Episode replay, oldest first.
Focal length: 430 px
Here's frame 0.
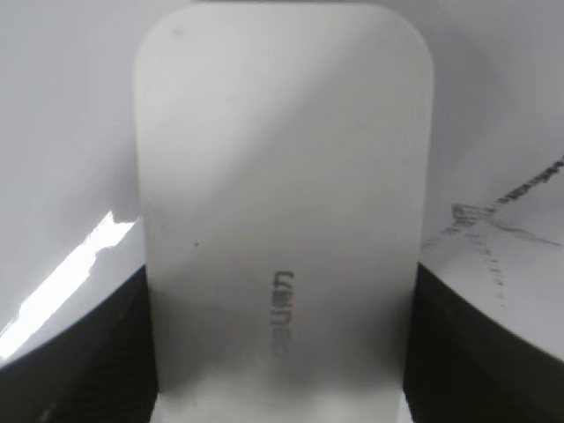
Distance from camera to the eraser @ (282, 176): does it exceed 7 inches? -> no
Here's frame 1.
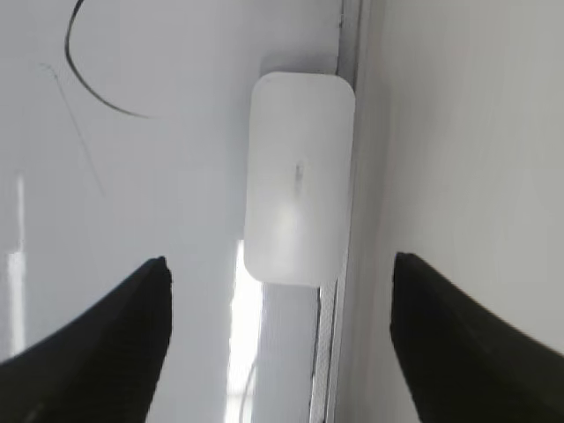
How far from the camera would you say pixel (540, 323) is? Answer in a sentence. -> Pixel (540, 323) sits about 11.9 inches away.
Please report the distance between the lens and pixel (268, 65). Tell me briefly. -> Roughly 11.1 inches.
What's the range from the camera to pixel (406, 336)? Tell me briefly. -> Around 4.3 inches.
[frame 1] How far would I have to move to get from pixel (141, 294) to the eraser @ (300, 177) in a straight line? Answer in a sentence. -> It comes to 7.3 inches.
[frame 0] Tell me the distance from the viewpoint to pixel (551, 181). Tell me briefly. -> Roughly 5.3 inches.
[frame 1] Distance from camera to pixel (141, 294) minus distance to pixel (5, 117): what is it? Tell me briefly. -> -7.6 inches.
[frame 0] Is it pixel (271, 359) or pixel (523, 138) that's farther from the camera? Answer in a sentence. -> Pixel (523, 138) is the more distant one.
